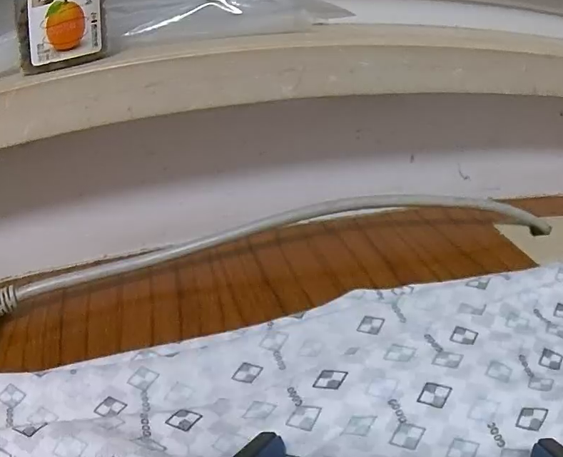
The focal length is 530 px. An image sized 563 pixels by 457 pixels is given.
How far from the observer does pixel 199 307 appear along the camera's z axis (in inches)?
9.61

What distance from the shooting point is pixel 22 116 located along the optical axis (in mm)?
215

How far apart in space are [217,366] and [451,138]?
210 mm

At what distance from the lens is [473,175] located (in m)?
0.330

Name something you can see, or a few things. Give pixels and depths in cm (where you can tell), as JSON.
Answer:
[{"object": "beige box", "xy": [554, 239], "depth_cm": 29.0}, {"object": "wooden table", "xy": [255, 274], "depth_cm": 26.6}, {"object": "orange label", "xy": [62, 0], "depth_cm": 21.4}, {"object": "window sill", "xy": [397, 68]}]

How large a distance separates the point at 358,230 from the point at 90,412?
186mm

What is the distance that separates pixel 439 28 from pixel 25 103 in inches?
10.57

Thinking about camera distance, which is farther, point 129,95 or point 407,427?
point 129,95

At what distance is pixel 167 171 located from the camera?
0.284 metres

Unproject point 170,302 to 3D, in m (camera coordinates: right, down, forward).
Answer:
(-0.053, 0.033, 0.249)

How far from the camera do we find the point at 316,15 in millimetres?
304

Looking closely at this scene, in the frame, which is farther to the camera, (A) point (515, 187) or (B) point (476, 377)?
(A) point (515, 187)

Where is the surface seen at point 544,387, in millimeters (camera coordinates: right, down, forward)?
(90, 54, 162)

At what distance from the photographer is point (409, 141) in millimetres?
311

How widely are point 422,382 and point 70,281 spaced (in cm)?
17.6

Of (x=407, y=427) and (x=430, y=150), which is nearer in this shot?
(x=407, y=427)

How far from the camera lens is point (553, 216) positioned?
318 mm

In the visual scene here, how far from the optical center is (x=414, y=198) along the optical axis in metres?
0.298
